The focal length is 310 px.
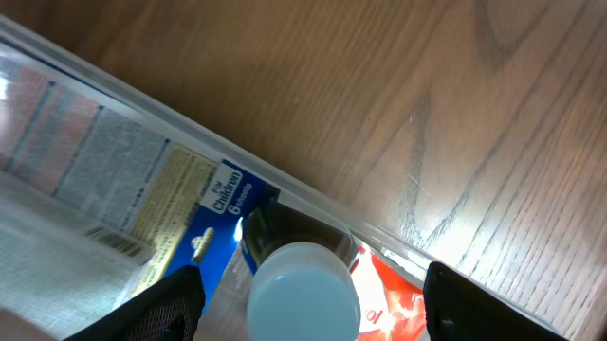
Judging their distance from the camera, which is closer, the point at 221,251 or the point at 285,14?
the point at 221,251

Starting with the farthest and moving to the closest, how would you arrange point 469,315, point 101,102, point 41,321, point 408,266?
point 408,266, point 101,102, point 41,321, point 469,315

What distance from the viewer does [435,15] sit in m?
0.208

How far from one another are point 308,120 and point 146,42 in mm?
116

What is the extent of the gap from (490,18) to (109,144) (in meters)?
0.256

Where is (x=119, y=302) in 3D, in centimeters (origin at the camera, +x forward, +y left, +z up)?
(14.4, 8.8, -6.2)

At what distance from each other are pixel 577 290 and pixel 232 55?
0.297 meters

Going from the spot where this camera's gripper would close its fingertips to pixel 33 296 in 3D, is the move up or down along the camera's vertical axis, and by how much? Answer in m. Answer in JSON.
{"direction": "down", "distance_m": 0.023}

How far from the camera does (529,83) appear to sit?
0.215m

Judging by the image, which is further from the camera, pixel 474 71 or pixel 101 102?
pixel 474 71

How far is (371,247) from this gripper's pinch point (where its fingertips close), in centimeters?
9.2

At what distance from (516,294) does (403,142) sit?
13.9cm

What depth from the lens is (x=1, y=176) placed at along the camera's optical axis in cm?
15.3

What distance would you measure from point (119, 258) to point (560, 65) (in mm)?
301

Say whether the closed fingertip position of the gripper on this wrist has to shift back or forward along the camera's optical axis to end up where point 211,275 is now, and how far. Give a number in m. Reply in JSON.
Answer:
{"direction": "forward", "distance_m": 0.077}

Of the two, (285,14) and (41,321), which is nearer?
(41,321)

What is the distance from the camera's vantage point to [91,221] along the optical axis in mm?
160

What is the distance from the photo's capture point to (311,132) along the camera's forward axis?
0.675 ft

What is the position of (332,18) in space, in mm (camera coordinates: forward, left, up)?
(204, -18, 102)

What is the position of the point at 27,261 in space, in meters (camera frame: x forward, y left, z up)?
(0.138, 0.126, -0.041)

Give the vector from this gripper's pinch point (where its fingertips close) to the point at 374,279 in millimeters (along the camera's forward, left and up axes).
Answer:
(79, -40, -28)

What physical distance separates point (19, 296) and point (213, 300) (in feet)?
0.327

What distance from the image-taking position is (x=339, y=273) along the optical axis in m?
0.084

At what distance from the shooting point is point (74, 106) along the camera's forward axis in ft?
0.537

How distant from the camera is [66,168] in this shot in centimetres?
16.5

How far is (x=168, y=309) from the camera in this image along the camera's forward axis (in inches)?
2.98

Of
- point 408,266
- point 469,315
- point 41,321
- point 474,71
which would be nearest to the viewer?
point 469,315
